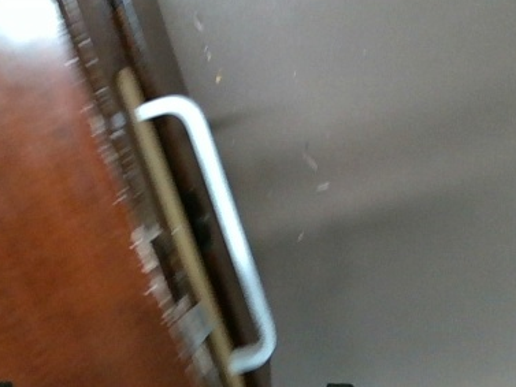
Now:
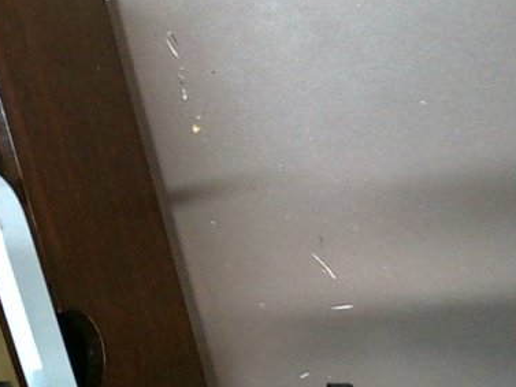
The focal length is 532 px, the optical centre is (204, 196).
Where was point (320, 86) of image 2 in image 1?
[301, 45]
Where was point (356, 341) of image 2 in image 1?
[331, 209]
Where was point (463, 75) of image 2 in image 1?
[385, 34]
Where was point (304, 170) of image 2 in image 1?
[293, 101]
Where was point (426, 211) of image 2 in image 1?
[369, 119]
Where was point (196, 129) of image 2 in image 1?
[218, 79]
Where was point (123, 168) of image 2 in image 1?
hidden
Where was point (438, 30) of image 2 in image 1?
[370, 7]
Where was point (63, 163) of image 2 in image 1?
hidden
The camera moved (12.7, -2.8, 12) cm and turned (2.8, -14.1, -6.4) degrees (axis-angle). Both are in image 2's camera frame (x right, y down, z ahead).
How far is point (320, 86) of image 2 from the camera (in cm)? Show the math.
In image 1: (301, 45)
Lens distortion: small
With the camera's turn undone = (301, 45) rotated by (-2.8, 14.1, 6.4) degrees = (460, 82)
Shift in x = 460 − 320 = 140 px
Pixels from centre = 460 − 204 = 256 px
Depth = (focal length × move right − pixels from centre × move ahead) ÷ shift = (532 × 12.7 − 256 × 12) ÷ 140 = (6756.4 − 3072) ÷ 140 = 3684.4 ÷ 140 = 26.3 cm
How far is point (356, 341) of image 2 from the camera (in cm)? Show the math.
In image 1: (331, 209)
Lens distortion: small
With the camera's turn undone = (331, 209) rotated by (-2.8, 14.1, 6.4) degrees = (478, 261)
Shift in x = 478 − 356 = 122 px
Pixels from centre = 478 − 204 = 274 px
Depth = (focal length × move right − pixels from centre × move ahead) ÷ shift = (532 × 12.7 − 274 × 12) ÷ 122 = (6756.4 − 3288) ÷ 122 = 3468.4 ÷ 122 = 28.4 cm
